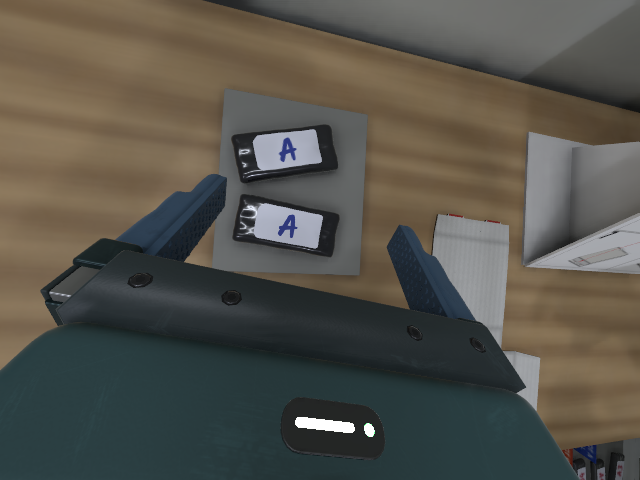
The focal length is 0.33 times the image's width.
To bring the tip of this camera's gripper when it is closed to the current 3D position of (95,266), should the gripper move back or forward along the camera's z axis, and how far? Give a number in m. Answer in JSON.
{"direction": "back", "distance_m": 0.087}

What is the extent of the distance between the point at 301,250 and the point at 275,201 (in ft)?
0.18

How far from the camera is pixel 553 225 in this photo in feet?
1.12

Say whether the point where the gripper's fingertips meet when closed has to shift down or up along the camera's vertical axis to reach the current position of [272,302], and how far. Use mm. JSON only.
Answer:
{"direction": "down", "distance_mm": 32}

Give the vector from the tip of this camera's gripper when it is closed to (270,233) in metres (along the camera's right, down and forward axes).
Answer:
(-0.046, 0.010, 0.082)

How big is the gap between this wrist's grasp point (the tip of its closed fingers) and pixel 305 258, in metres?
0.11

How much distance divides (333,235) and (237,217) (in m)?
0.10

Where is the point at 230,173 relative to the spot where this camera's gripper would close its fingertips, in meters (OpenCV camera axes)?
(-0.089, -0.053, 0.091)

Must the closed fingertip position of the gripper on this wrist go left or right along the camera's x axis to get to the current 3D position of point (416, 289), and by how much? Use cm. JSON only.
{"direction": "right", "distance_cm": 5.3}

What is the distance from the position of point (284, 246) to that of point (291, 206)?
4.1cm

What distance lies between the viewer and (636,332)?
0.38m

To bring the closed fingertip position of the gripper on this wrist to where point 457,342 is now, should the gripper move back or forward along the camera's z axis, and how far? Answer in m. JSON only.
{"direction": "back", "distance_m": 0.084}

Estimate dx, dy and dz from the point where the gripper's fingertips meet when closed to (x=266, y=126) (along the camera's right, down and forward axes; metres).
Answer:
(-0.054, -0.106, 0.100)

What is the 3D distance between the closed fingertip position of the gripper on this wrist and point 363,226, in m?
0.14

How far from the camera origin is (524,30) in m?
0.28

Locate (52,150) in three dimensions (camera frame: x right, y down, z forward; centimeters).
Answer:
(-25.0, -8.4, 21.9)

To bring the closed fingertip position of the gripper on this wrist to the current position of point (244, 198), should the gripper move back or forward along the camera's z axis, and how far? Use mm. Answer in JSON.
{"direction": "forward", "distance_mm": 79}

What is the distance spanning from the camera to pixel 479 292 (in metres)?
0.31

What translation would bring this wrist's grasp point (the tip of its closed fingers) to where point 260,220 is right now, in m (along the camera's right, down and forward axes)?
(-0.055, -0.003, 0.080)

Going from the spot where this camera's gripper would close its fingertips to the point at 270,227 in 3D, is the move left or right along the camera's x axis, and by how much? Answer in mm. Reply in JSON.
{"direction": "left", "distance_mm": 46}
